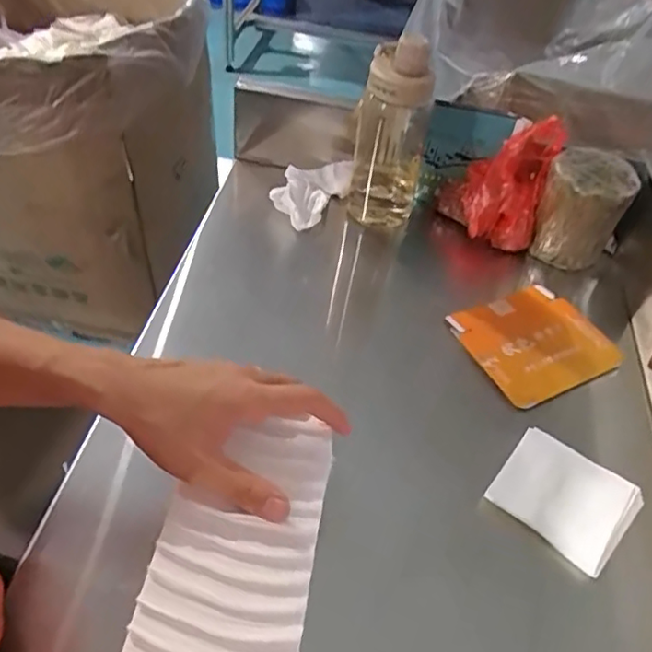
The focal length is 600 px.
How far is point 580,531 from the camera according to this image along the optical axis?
1.572 feet

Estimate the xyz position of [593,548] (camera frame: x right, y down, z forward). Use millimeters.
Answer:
(212, 176, 472)

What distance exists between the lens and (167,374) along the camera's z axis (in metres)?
0.386

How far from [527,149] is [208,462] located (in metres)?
0.573

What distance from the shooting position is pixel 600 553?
47.0 centimetres

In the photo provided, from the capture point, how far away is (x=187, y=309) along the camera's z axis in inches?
32.88

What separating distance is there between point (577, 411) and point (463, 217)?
0.278 metres

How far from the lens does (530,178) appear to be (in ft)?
2.404

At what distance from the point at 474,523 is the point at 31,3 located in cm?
168.8

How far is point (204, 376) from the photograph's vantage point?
39.4 cm

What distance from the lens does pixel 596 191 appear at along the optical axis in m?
0.638

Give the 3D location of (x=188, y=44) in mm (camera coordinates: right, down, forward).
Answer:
(-309, -632, 1343)

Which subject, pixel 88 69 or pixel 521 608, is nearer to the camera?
pixel 521 608

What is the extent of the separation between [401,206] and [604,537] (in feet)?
1.497

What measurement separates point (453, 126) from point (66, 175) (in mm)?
782

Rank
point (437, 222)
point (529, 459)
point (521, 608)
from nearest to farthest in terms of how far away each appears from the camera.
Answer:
point (521, 608) < point (529, 459) < point (437, 222)

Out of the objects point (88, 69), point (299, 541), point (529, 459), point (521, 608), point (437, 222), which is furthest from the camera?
point (88, 69)

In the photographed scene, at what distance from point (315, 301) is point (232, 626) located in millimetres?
469

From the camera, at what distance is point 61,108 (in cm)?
111.5

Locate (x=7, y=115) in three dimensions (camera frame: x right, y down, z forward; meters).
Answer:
(-0.592, -0.391, 1.111)

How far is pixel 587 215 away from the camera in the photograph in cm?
64.8

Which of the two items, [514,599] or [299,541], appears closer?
[299,541]

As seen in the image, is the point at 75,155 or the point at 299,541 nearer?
the point at 299,541
